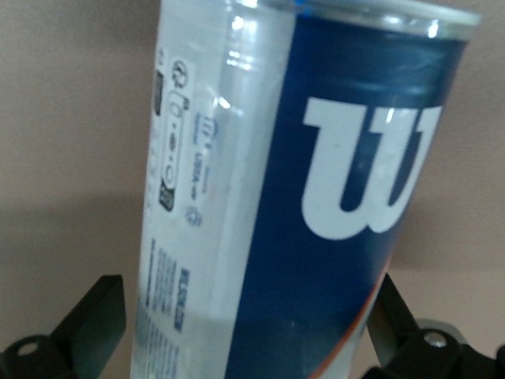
What distance is the tube at column 245, row 322 from the robot's fingertips? Tell me briefly.
=> Estimated at 6.3 centimetres.
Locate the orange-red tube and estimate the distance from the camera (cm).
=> The camera can't see the orange-red tube from here.
